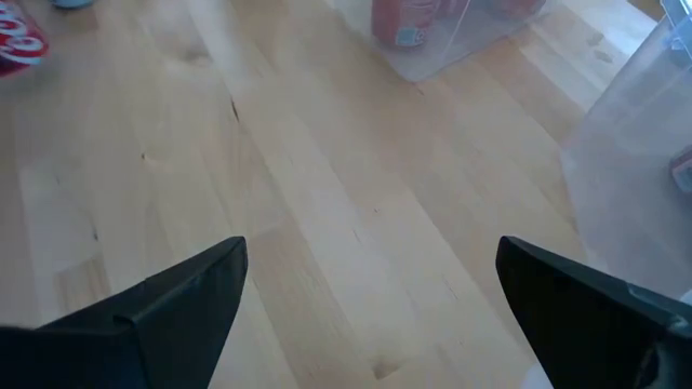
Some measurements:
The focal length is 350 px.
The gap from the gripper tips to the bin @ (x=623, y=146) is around 30.1 cm.
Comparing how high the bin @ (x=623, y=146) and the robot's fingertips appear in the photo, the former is higher.
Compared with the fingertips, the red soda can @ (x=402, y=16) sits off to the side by 4.0 cm to the right.
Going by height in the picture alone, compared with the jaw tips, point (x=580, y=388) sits lower.
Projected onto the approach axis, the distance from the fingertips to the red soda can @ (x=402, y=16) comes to 25.9 cm.
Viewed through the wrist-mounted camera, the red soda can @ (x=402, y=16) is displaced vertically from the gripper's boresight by 9.7 cm up.
